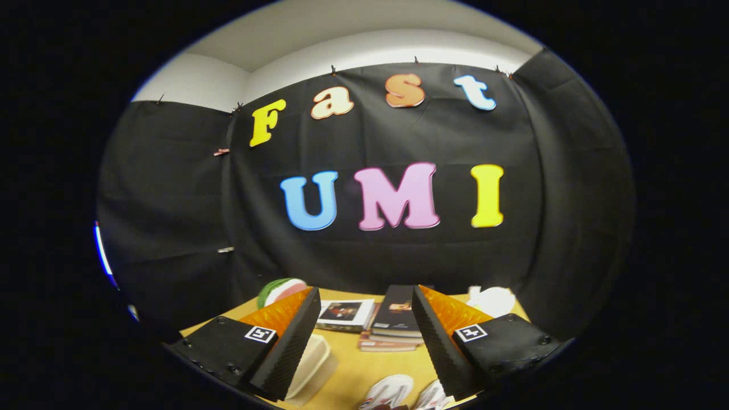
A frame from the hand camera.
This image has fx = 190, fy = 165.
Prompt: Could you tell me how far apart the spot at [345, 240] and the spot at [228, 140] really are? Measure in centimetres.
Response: Best guess: 129.4 cm.

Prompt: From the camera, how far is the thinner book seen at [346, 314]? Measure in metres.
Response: 0.531 m, roughly.

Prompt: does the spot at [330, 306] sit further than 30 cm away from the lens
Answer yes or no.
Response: Yes.

